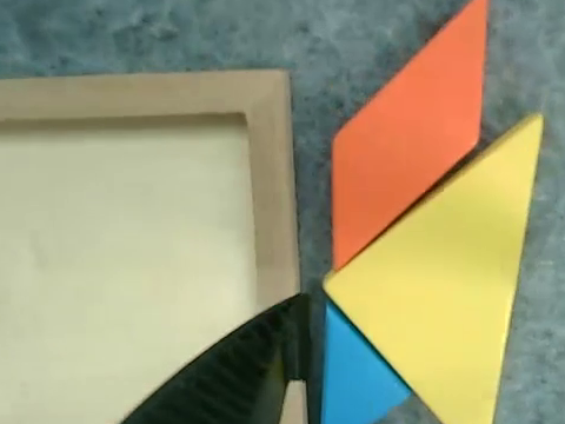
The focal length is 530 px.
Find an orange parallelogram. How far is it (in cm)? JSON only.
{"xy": [407, 152], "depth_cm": 12.8}
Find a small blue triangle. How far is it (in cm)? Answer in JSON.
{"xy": [352, 382], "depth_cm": 14.3}
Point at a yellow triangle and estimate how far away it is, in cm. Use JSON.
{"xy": [449, 295], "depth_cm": 13.6}
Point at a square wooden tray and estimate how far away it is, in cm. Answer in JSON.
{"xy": [272, 186], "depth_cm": 13.4}
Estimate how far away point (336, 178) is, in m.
0.13
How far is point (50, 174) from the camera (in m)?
0.14
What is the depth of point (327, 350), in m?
0.14
